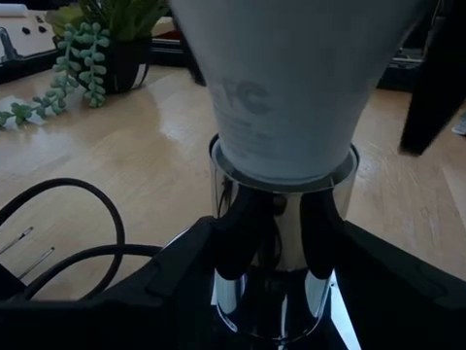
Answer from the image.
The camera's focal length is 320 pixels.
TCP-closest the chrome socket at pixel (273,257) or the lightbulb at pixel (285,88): the chrome socket
